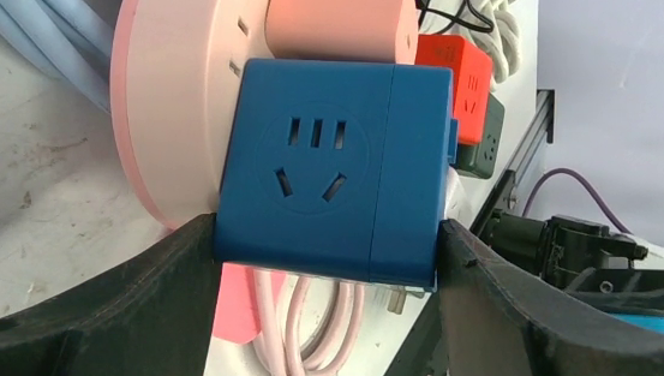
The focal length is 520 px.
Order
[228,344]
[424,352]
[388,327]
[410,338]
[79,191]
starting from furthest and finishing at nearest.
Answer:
1. [424,352]
2. [410,338]
3. [388,327]
4. [228,344]
5. [79,191]

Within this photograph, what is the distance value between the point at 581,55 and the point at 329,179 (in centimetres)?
71.0

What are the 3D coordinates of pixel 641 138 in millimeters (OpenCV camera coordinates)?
(453, -72, 741)

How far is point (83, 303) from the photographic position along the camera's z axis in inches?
3.41

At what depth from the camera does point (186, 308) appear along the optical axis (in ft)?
0.382

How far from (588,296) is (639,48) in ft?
1.908

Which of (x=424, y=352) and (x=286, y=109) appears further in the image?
(x=424, y=352)

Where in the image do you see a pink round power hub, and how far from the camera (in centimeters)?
(169,77), 12.5 centimeters

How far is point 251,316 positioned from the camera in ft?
0.784

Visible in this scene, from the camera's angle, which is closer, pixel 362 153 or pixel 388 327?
pixel 362 153

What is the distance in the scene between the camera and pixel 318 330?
324mm

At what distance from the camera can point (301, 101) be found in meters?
0.137

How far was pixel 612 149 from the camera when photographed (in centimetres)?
77.4

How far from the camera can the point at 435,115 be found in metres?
0.132

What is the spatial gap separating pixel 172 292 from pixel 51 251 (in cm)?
8.6

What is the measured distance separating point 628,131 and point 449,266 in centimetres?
75.2

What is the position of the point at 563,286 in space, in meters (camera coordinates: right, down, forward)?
(0.225, 0.095, 0.500)

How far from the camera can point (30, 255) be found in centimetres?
16.6
